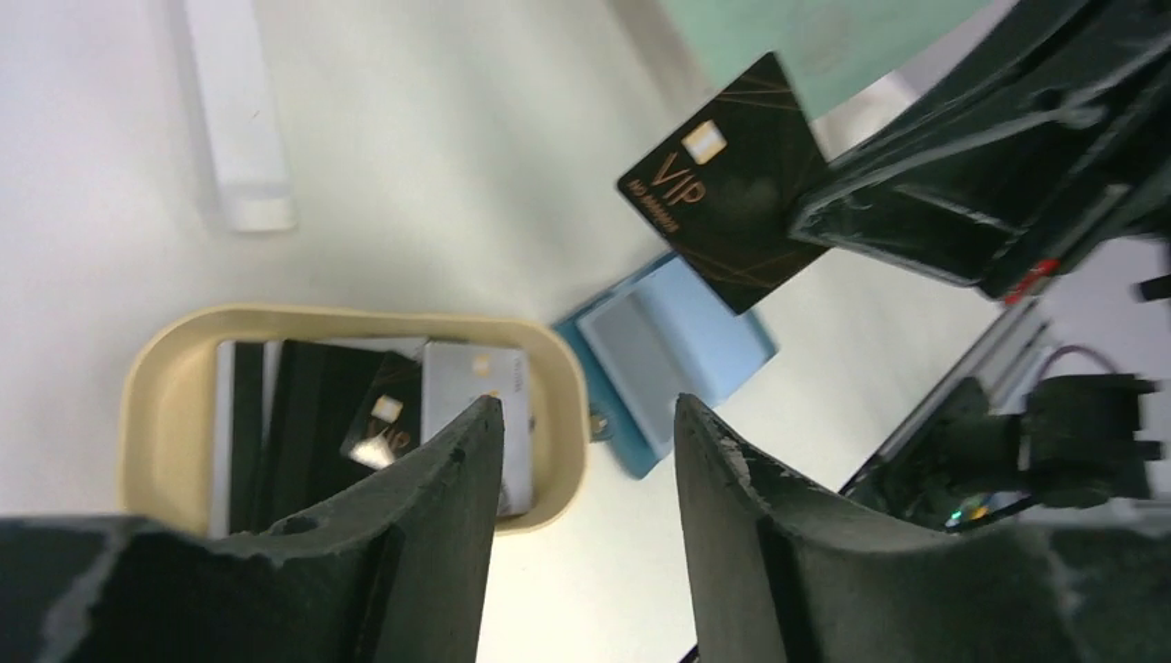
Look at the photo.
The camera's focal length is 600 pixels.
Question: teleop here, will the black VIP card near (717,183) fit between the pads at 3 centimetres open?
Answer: No.

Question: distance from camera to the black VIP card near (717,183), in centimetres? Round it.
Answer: 18 centimetres.

